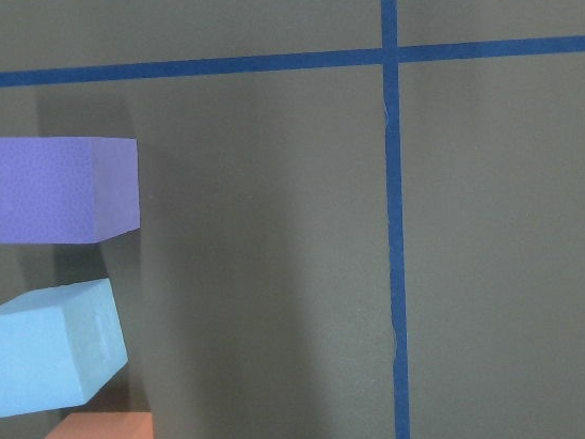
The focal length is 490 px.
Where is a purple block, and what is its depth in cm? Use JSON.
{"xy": [63, 188], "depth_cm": 27.7}
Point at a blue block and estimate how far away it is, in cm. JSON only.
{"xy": [51, 343], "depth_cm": 28.6}
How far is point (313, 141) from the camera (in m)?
0.328
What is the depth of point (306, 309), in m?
0.340
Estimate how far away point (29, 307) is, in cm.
29.4
